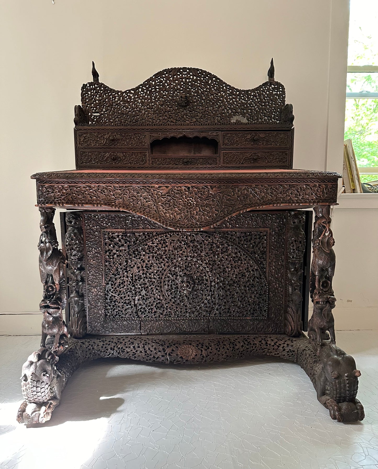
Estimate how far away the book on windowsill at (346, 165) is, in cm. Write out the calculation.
Opposite edges: (344, 142), (352, 193)
Physical size ≈ 36.3 cm
Size in the image = √((352 - 344)² + (193 - 142)²) = 52 px
Focal length ≈ 350 px
Depth = focal length × physical size / size in the image = 350 × 36.3 / 52 = 244.3 cm
